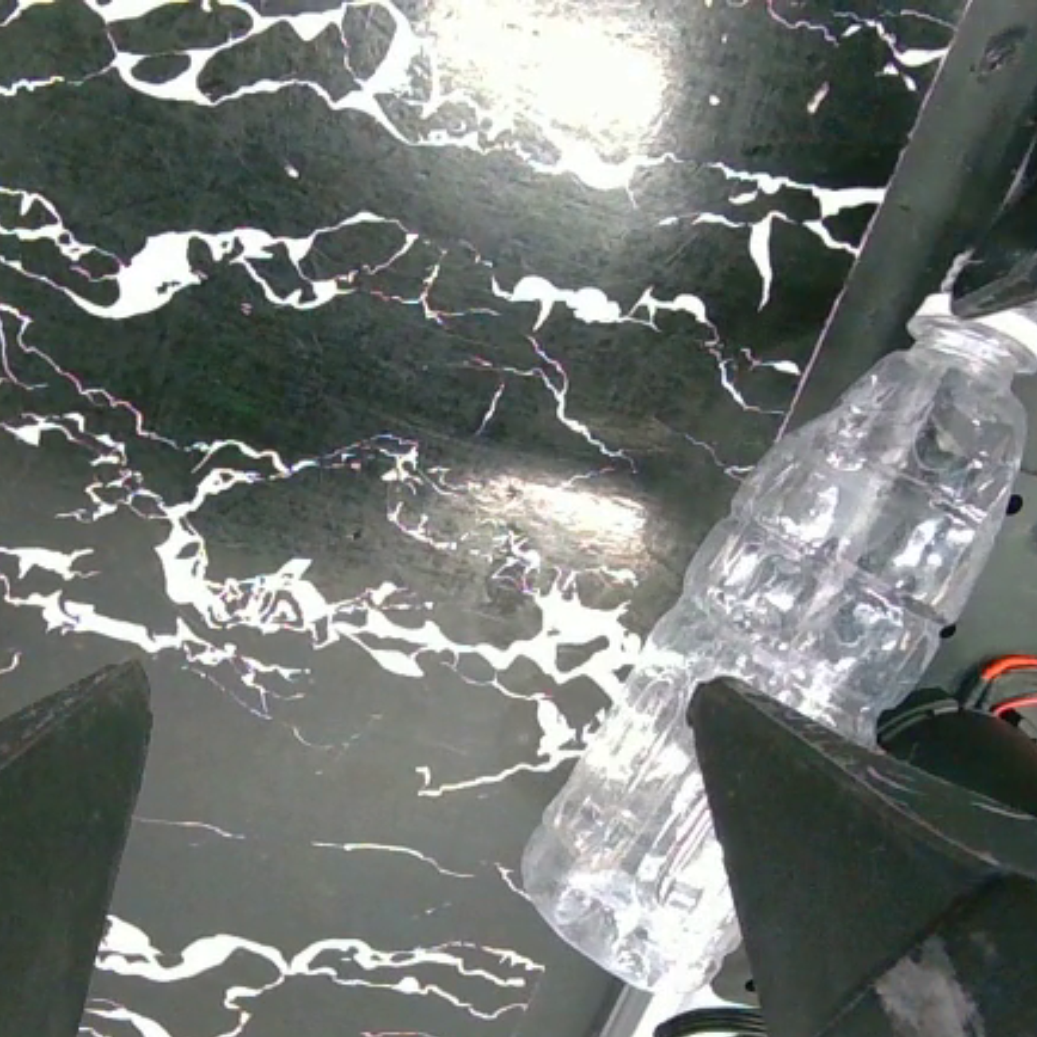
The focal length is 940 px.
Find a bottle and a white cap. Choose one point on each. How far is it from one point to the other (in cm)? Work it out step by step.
Bottle: pixel (823, 591), depth ≈ 22.4 cm
White cap: pixel (1014, 323), depth ≈ 21.4 cm
Offset in the image plane ≈ 7.4 cm
Depth offset = 22.4 − 21.4 = 1.0 cm
Straight-line distance = √(offset in the image plane² + depth offset²) = √(7.4² + 1.0²) = 7.5 cm
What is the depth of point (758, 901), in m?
0.121
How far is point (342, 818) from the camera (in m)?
0.302
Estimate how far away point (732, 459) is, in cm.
26.5
